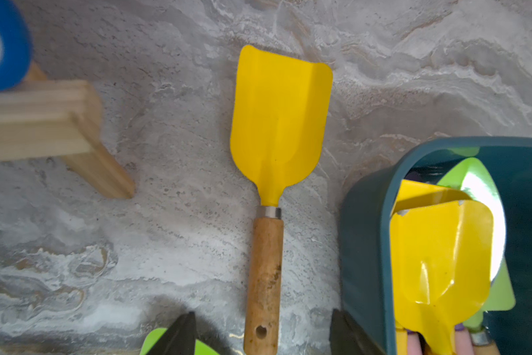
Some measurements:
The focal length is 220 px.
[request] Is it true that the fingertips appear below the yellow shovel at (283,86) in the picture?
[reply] Yes.
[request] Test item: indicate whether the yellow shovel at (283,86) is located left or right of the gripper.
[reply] The yellow shovel at (283,86)? right.
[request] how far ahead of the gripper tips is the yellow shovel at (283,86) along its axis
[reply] About 11.3 centimetres along the axis.
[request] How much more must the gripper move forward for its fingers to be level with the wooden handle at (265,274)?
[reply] Something like 4.0 centimetres.
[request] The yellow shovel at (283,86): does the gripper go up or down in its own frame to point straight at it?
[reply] Go up.
